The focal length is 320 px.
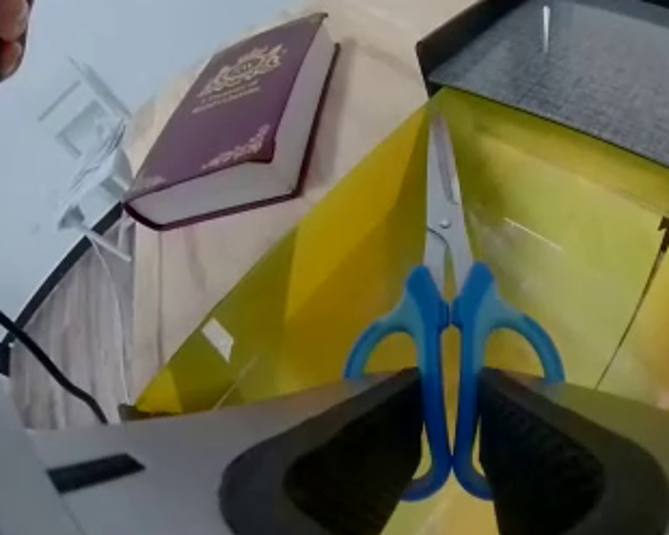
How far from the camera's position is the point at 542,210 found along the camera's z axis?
5.61 inches

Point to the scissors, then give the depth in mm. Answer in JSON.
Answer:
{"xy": [452, 320], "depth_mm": 111}

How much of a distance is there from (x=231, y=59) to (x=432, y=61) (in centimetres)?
26.4

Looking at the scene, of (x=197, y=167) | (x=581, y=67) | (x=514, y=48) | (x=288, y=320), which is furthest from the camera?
(x=197, y=167)

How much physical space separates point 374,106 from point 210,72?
0.651 feet

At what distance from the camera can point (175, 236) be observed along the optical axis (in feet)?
0.939

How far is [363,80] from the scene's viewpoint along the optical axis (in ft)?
0.899

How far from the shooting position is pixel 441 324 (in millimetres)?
110

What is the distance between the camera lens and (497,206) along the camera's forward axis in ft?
0.515

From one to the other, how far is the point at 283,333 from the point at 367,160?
0.102m

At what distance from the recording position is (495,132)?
0.168 meters

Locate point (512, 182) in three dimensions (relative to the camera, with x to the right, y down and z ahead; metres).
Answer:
(0.097, -0.046, 0.157)

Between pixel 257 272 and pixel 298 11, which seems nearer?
pixel 257 272

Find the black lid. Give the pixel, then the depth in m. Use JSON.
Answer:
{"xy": [663, 72], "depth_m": 0.080}

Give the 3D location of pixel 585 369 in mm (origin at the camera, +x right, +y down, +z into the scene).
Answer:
(99, 48, 108)

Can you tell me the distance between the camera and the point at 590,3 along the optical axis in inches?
4.57

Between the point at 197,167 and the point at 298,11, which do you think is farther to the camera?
the point at 298,11

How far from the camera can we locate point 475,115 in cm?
16.4

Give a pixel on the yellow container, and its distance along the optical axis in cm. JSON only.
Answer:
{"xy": [642, 244], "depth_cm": 10.9}
